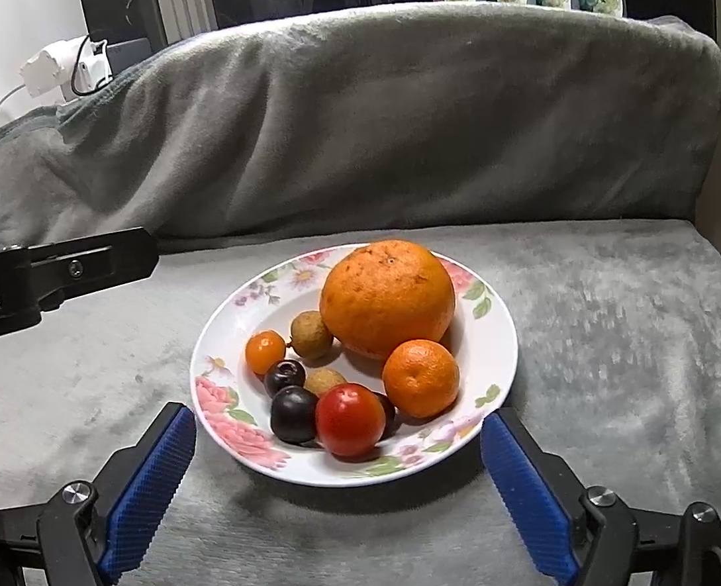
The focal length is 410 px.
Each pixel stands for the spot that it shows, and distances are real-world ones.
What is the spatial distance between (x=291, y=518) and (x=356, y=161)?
10.45 inches

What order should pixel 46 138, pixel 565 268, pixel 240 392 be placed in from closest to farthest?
pixel 240 392
pixel 565 268
pixel 46 138

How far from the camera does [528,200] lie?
336 mm

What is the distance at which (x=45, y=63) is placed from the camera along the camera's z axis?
0.292 m

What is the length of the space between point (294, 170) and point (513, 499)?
30.0 centimetres

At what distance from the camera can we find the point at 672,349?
20.4 cm

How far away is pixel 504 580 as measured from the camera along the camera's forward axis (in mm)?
127

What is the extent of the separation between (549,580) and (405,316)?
0.466 ft

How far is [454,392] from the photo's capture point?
18.3cm

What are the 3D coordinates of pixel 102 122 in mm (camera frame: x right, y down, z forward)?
(-235, -160, 297)

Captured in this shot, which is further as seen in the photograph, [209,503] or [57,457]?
[57,457]

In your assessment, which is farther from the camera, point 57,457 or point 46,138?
point 46,138

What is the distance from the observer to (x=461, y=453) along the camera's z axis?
0.181m

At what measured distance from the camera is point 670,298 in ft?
0.786

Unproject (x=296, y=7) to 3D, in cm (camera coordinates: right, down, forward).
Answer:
(-15.7, -76.8, 89.0)

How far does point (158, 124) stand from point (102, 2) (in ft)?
2.376

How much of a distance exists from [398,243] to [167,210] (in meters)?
0.243

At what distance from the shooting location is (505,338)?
0.668 feet

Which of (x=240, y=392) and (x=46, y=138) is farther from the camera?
(x=46, y=138)

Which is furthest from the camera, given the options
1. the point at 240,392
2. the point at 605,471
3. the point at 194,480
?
the point at 240,392

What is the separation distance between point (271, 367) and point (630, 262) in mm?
283

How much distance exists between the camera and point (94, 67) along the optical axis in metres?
0.319

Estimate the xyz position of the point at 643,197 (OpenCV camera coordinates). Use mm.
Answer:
(271, -91, 312)
